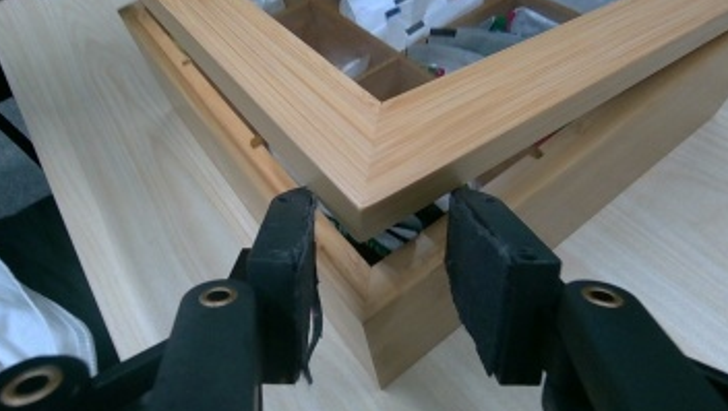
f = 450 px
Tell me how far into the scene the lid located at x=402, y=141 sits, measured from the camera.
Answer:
9.4 cm
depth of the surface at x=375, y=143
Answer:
9.4 cm
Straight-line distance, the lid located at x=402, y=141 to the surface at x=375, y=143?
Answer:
0.6 cm
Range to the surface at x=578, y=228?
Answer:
21.5 cm
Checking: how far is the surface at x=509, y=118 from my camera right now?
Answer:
9.9 cm
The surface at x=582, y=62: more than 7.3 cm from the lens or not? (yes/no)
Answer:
yes
